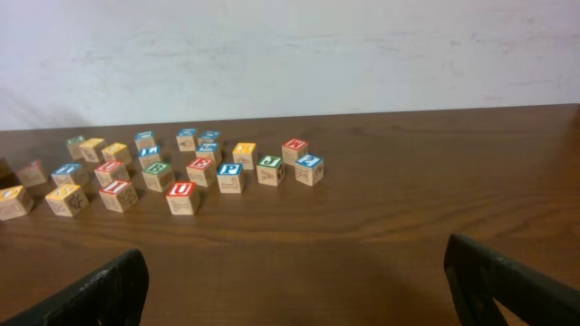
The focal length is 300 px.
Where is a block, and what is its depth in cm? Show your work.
Position in the image: (182, 196)
Edges: (167, 198), (199, 198)
Span in pixels = 199 - 167 = 32 px
Real span: about 3.9 cm
Depth = focal length * real span / span in pixels = 300 * 3.9 / 32 = 36.6 cm
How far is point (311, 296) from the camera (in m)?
0.267
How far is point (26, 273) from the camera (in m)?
0.310
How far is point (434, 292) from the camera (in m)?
0.262
